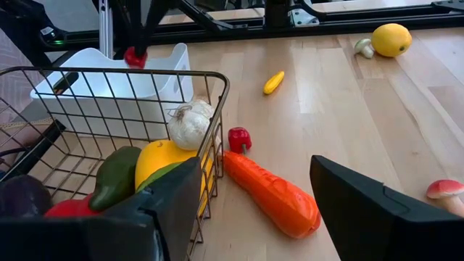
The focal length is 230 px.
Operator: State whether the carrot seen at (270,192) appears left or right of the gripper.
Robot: Right
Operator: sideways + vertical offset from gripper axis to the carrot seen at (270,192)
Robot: Right: 29 millimetres / down: 83 millimetres
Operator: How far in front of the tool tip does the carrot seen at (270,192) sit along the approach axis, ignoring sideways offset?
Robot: 100 millimetres
